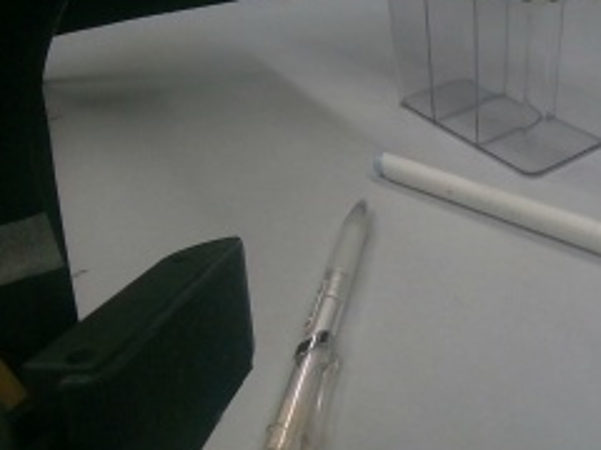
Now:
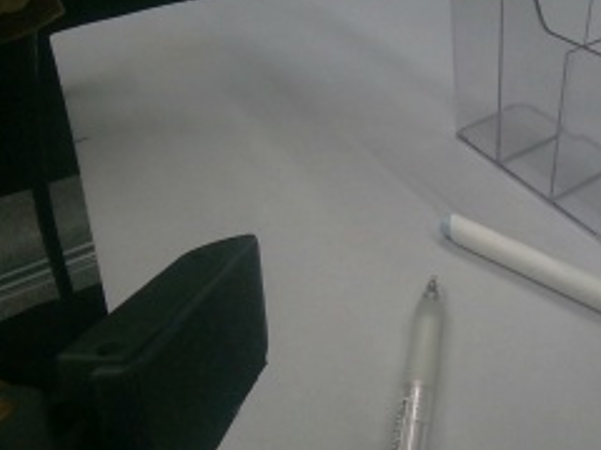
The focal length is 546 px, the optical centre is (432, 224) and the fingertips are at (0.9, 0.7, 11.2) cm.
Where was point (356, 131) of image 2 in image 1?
[311, 104]
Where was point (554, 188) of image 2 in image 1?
[479, 135]
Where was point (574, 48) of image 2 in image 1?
out of view
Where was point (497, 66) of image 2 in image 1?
[425, 28]
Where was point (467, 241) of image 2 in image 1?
[395, 174]
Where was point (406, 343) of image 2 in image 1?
[333, 247]
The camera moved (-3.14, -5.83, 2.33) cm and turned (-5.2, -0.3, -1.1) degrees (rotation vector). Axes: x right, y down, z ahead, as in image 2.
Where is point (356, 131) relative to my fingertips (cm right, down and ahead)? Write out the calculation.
Match in image 1: (311, 104)
Lens distortion: small
Without the rotation = (311, 104) rotated by (5.2, 0.3, 1.1) degrees = (314, 49)
Shift in y = 49 − 131 = -82 px
Pixels from centre = 49 − 224 = -175 px
Depth = (focal length × move down − pixels from centre × move ahead) / shift = (546 × (-5.83) − (-175) × 2.33) / (-82) = (-3183.18 − (-407.75)) / (-82) = -2775.43 / (-82) = 33.8 cm
Right of the camera = (x − centre x) × depth / focal length = (356 − 432) × 33.8 / 546 = -4.7 cm
Down from the camera = (y − centre y) × depth / focal length = (131 − 224) × 33.8 / 546 = -5.8 cm
From the fingertips = (right, down, depth) − fingertips = (-4.7, -5.8, 33.8) − (0.9, 0.7, 11.2) = (-5.6, -6.5, 22.6) cm
If I closed now, would that point be between the fingertips? no
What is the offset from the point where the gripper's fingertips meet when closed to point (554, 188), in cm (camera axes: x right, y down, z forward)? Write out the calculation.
Match in image 1: (479, 135)
Lens distortion: small
Without the rotation = (479, 135) rotated by (5.2, 0.3, 1.1) degrees = (485, 84)
Shift in y = 84 − 188 = -104 px
Pixels from centre = 84 − 224 = -140 px
Depth = (focal length × move down − pixels from centre × move ahead) / shift = (546 × (-5.83) − (-140) × 2.33) / (-104) = (-3183.18 − (-326.2)) / (-104) = -2856.98 / (-104) = 27.5 cm
Right of the camera = (x − centre x) × depth / focal length = (554 − 432) × 27.5 / 546 = 6.1 cm
Down from the camera = (y − centre y) × depth / focal length = (188 − 224) × 27.5 / 546 = -1.8 cm
From the fingertips = (right, down, depth) − fingertips = (6.1, -1.8, 27.5) − (0.9, 0.7, 11.2) = (5.2, -2.5, 16.3) cm
If I closed now, would that point be between the fingertips? no
